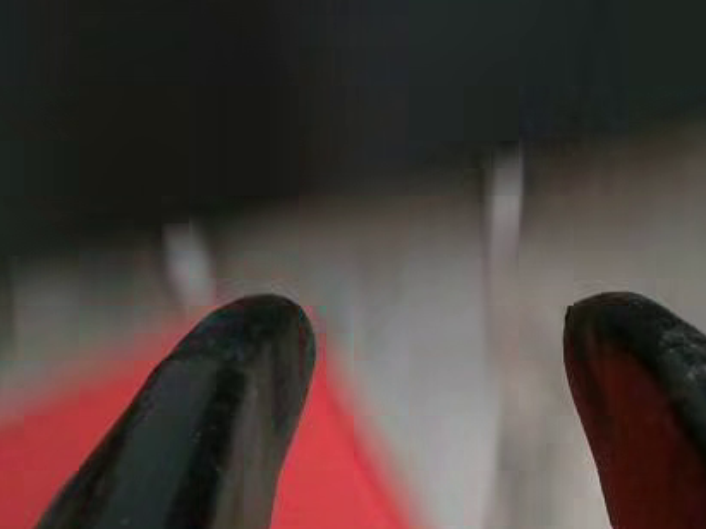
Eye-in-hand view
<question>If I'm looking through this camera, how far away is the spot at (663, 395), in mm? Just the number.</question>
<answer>67</answer>
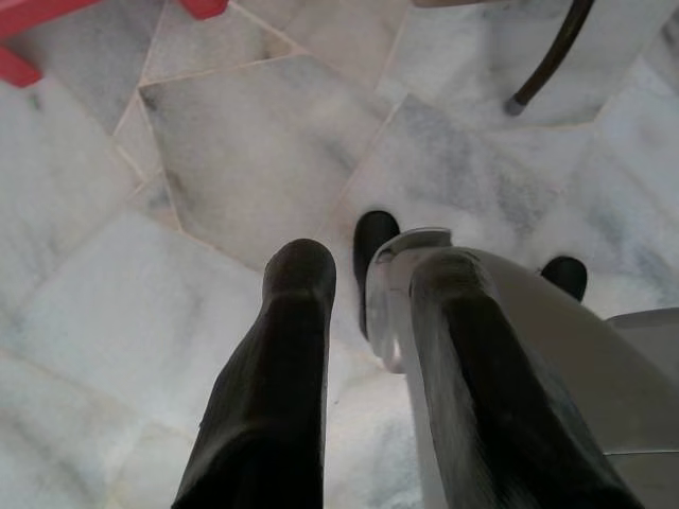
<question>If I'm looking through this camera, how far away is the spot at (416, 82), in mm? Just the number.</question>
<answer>612</answer>
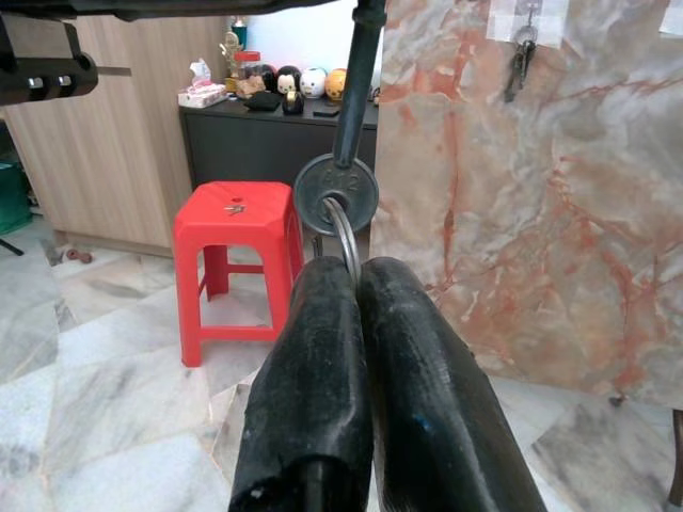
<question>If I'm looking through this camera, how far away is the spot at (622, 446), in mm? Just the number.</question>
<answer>1001</answer>
